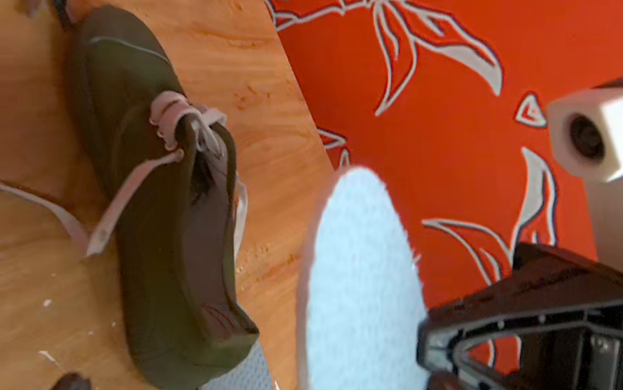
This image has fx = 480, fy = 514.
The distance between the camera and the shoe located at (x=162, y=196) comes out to 28 centimetres.
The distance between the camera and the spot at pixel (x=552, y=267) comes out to 24 centimetres.
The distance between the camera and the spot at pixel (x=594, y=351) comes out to 22 centimetres.
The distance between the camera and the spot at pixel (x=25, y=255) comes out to 27 centimetres.
